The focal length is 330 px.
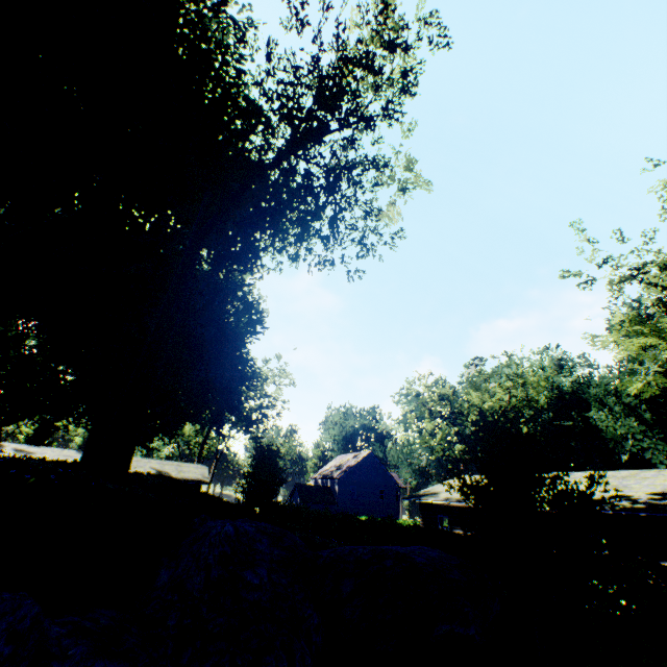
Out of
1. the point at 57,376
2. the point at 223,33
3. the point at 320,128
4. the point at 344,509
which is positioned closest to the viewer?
the point at 320,128

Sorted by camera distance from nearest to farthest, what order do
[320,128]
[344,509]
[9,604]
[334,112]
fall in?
[9,604]
[320,128]
[334,112]
[344,509]

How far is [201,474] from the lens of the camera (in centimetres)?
3975

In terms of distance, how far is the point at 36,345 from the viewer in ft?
95.9

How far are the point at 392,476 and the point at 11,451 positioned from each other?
46.9 metres

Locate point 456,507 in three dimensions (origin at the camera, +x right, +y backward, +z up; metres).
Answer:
(8.53, -23.03, -11.98)

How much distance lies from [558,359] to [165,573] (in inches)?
2951

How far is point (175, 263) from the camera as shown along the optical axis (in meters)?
24.5

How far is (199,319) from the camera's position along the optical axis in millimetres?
26969

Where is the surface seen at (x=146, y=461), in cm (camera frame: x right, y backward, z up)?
(-2247, -4006, -1534)

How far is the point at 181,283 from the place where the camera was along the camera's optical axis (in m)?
10.8

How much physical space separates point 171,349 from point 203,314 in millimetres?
4337

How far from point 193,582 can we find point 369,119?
14069mm

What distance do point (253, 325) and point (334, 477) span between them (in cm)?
2951

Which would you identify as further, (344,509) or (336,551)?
(344,509)

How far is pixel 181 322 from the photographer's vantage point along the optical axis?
28422 mm

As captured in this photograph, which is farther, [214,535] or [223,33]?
[223,33]

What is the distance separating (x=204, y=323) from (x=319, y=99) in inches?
847

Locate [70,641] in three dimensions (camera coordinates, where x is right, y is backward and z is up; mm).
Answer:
(-3354, -4250, -3925)

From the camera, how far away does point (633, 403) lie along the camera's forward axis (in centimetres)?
4434

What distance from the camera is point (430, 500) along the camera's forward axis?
23688mm

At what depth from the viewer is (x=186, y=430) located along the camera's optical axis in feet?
170

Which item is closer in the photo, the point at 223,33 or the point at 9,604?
the point at 9,604
